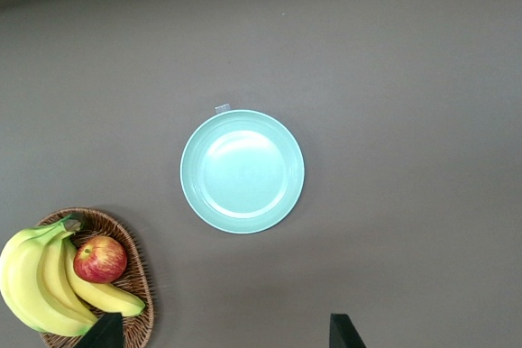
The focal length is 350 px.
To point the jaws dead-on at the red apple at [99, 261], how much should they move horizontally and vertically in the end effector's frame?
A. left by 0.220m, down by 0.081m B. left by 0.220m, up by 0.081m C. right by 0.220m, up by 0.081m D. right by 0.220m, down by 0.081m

A

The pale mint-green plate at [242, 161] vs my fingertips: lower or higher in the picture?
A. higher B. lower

A

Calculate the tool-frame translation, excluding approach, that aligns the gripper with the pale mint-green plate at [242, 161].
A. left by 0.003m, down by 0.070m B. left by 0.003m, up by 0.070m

B

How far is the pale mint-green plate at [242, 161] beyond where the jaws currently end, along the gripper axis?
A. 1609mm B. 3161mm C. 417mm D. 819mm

C

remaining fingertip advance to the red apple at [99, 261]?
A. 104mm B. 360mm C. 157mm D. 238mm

B

